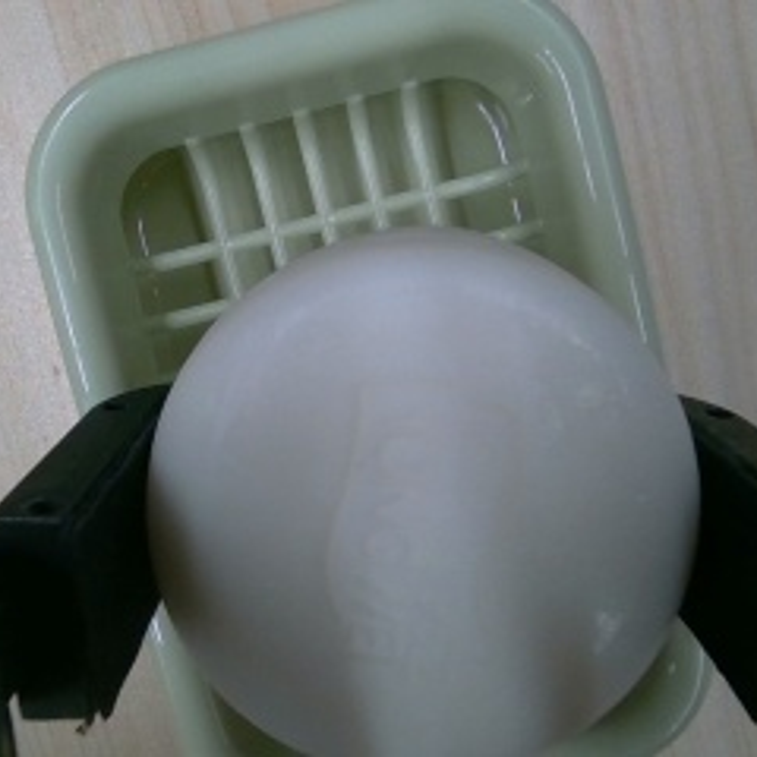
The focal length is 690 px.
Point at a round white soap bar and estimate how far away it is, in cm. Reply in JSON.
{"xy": [424, 512], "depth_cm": 6.9}
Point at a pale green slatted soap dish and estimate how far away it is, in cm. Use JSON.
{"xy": [316, 130], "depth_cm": 11.2}
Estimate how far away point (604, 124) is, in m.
0.094
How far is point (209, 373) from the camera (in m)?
0.073
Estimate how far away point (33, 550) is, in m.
0.065
